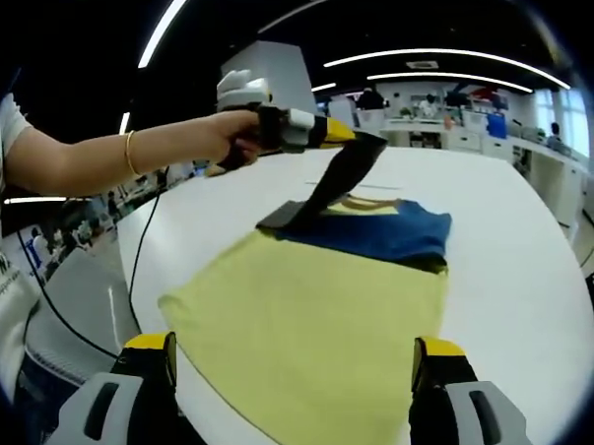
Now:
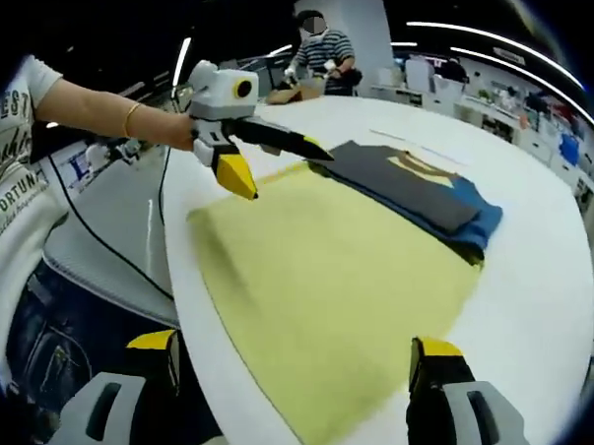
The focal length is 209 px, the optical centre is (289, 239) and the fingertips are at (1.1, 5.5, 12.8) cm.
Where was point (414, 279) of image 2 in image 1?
[385, 305]
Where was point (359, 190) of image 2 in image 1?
[310, 243]
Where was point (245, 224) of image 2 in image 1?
[215, 301]
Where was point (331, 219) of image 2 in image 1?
[293, 277]
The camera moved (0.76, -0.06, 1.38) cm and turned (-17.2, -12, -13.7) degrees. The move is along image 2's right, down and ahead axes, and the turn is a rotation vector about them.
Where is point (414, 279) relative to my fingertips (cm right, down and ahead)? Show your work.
Same point in image 1: (385, 305)
Lens distortion: too large to triangulate
Depth by eye ≈ 17.8 cm
Right of the camera ≈ 12.3 cm
Down from the camera ≈ 3.9 cm
Offset = (right, down, depth) - fingertips = (12.3, 3.9, 17.8) - (1.1, 5.5, 12.8) = (11.2, -1.6, 5.0) cm
Between the fingers? no
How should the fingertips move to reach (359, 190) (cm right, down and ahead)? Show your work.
Same point in image 1: (310, 243)
Lens distortion: small
Corrected for the turn = (310, 243) rotated by (17.2, 12, 13.7) degrees = (364, 189)
Shift in x = 364 - 359 = 5 px, too small to triangulate
Depth by eye ≈ 29.2 cm
Right of the camera ≈ 10.2 cm
Down from the camera ≈ -7.3 cm
Offset = (right, down, depth) - fingertips = (10.2, -7.3, 29.2) - (1.1, 5.5, 12.8) = (9.1, -12.8, 16.4) cm
Between the fingers? no
